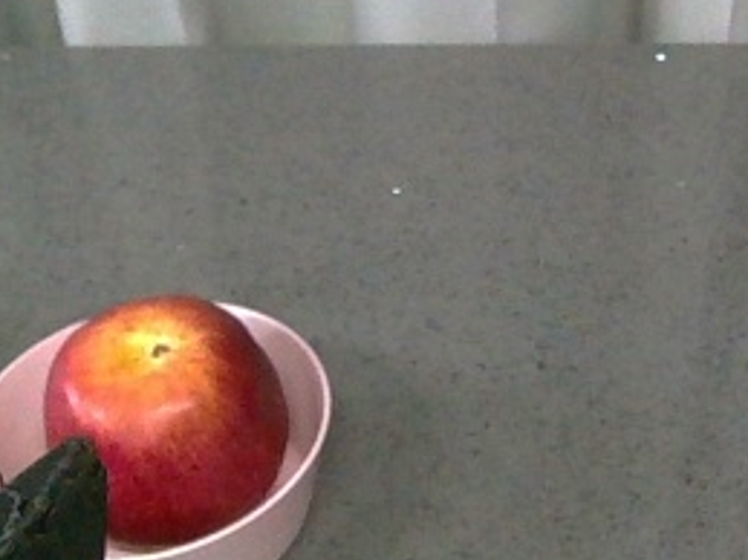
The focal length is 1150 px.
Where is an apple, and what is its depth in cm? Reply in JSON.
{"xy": [160, 379], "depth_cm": 34.9}
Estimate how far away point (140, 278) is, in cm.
51.9
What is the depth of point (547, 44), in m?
0.733
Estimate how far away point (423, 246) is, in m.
0.538
